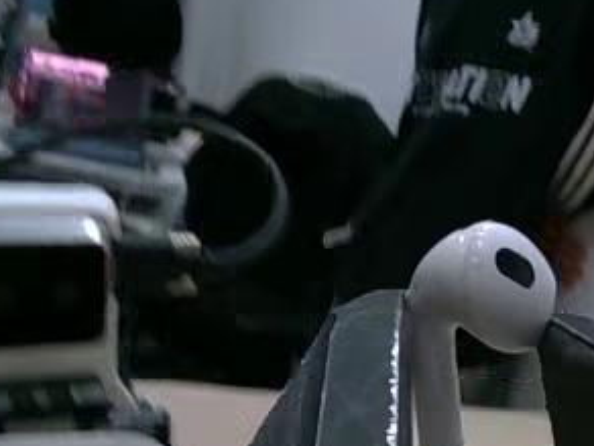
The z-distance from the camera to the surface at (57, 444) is 19 cm.
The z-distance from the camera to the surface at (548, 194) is 113 cm.
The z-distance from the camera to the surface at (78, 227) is 25 cm.
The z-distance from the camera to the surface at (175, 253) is 27 cm.
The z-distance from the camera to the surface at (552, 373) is 9 cm.
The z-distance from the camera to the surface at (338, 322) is 9 cm.
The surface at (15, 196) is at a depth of 25 cm.
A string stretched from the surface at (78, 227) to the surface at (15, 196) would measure 2 cm.
